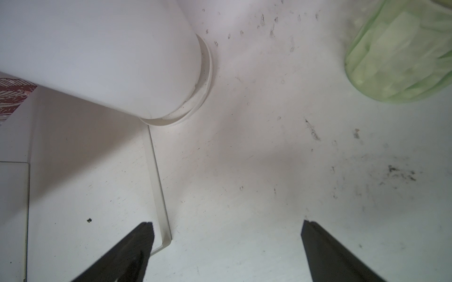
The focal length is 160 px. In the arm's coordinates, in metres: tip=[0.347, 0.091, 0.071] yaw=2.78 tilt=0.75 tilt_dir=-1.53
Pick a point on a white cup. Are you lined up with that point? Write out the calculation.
White cup: at (110, 54)
Going straight down, the gripper lands at: (250, 209)
Error right in the image ≈ -0.057 m
Error up in the image ≈ 0.093 m
Image right, in the arm's axes = (cos(yaw), sin(yaw)) = (cos(2.78), sin(2.78)) = (-0.935, 0.354)
Image up, in the arm's axes = (-sin(yaw), cos(yaw)) = (-0.354, -0.935)
Move = error right · image right + error up · image up = -0.057 · (-0.935, 0.354) + 0.093 · (-0.354, -0.935) = (0.020, -0.107) m
Goal = tip + move = (0.347, 0.091) + (0.020, -0.107) = (0.367, -0.016) m
Length of the move = √(0.020² + (-0.107)²) = 0.109 m
Lined up (within 0.02 m)? 0.109 ≥ 0.02, so no
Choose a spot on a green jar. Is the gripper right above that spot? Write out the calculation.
Green jar: at (403, 54)
Going straight down, the gripper lands at: (250, 209)
Error right in the image ≈ 0.107 m
Error up in the image ≈ 0.097 m
Image right, in the arm's axes = (cos(yaw), sin(yaw)) = (cos(2.78), sin(2.78)) = (-0.935, 0.354)
Image up, in the arm's axes = (-sin(yaw), cos(yaw)) = (-0.354, -0.935)
Move = error right · image right + error up · image up = 0.107 · (-0.935, 0.354) + 0.097 · (-0.354, -0.935) = (-0.134, -0.053) m
Goal = tip + move = (0.347, 0.091) + (-0.134, -0.053) = (0.213, 0.038) m
Length of the move = √((-0.134)² + (-0.053)²) = 0.144 m
Lined up (within 0.02 m)? 0.144 ≥ 0.02, so no
